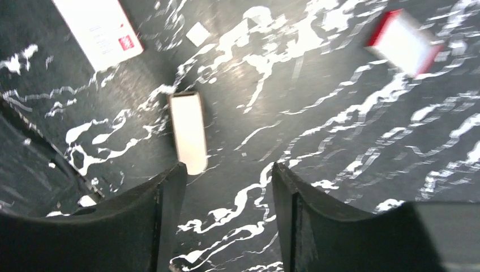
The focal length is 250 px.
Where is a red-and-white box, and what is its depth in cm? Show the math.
Position in the image: (404, 45)
Edges: (392, 64), (418, 23)
Size in pixels = √((418 - 392)² + (64 - 23)²) = 49 px
Real size ≈ 5.0 cm
Distance = focal length · real size / size in pixels = 250 · 5.0 / 49 = 25.5 cm
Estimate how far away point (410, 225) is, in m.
0.035
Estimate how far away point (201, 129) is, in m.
0.197
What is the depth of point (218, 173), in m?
0.251
